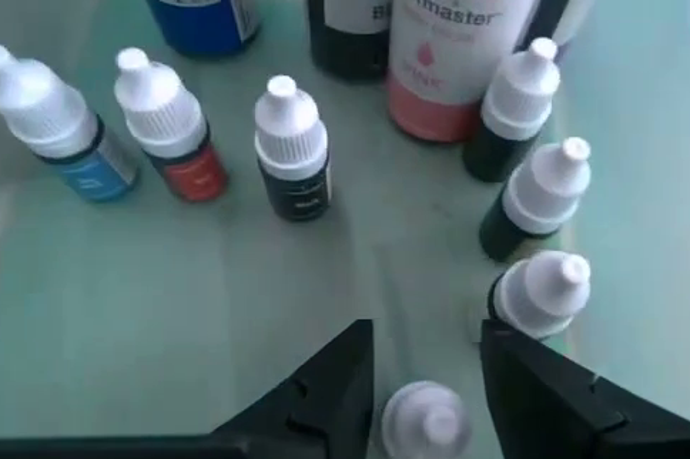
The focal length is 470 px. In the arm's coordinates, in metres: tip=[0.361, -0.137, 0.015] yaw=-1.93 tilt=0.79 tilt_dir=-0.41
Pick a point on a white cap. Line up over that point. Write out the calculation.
White cap: pixel (426, 419)
Going straight down, the gripper lands at: (418, 363)
Offset right in the picture: about -0.002 m
Offset up in the picture: about -0.019 m
Picture right, in the arm's axes = (cos(yaw), sin(yaw)) = (cos(-1.93), sin(-1.93)) = (-0.352, -0.936)
Picture up, in the arm's axes = (-sin(yaw), cos(yaw)) = (0.936, -0.352)
Move = offset right * picture right + offset up * picture up = -0.002 * (-0.352, -0.936) + (-0.019) * (0.936, -0.352) = (-0.017, 0.009) m
Target = tip + move = (0.361, -0.137) + (-0.017, 0.009) = (0.344, -0.128) m
Distance to move = sqrt((-0.017)^2 + 0.009^2) = 0.019 m
Lined up to begin with (within 0.02 m)? 0.019 < 0.02, so yes
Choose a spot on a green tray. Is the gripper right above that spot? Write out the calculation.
Green tray: pixel (666, 170)
Going straight down, the gripper lands at: (418, 363)
Offset right in the picture: about 0.091 m
Offset up in the picture: about 0.070 m
Picture right, in the arm's axes = (cos(yaw), sin(yaw)) = (cos(-1.93), sin(-1.93)) = (-0.352, -0.936)
Picture up, in the arm's axes = (-sin(yaw), cos(yaw)) = (0.936, -0.352)
Move = offset right * picture right + offset up * picture up = 0.091 * (-0.352, -0.936) + 0.070 * (0.936, -0.352) = (0.033, -0.110) m
Target = tip + move = (0.361, -0.137) + (0.033, -0.110) = (0.394, -0.247) m
Distance to move = sqrt(0.033^2 + (-0.110)^2) = 0.115 m
Lined up (within 0.02 m)? 0.115 >= 0.02, so no
